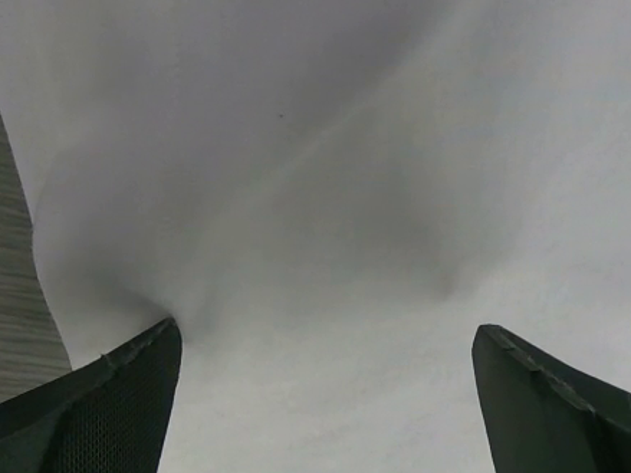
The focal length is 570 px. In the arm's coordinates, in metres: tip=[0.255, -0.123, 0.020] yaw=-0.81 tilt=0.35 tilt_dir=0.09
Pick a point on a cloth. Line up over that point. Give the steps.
Cloth: pixel (334, 143)
Where the gripper would land: (322, 308)
Gap right in the image ≈ 0.003 m
Gap up in the image ≈ 0.050 m
Image right, in the arm's axes = (cos(yaw), sin(yaw)) = (cos(-0.81), sin(-0.81)) = (0.689, -0.724)
Image up, in the arm's axes = (-sin(yaw), cos(yaw)) = (0.724, 0.689)
Move = gap right × image right + gap up × image up = 0.003 × (0.689, -0.724) + 0.050 × (0.724, 0.689) = (0.038, 0.032) m
Target = tip + move = (0.255, -0.123) + (0.038, 0.032) = (0.293, -0.091) m
Length of the move = √(0.038² + 0.032²) = 0.050 m
Lined up already (within 0.02 m)? 0.050 ≥ 0.02, so no
